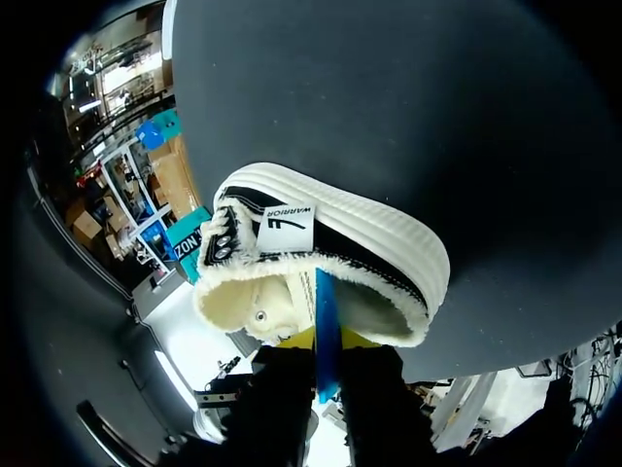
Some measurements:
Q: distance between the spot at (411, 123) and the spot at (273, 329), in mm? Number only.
177

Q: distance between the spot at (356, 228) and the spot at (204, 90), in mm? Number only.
275

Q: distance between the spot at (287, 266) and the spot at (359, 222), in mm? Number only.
45

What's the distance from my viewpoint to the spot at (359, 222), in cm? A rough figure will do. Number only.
11

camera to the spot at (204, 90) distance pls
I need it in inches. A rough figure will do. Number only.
7

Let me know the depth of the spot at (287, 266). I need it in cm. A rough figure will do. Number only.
11

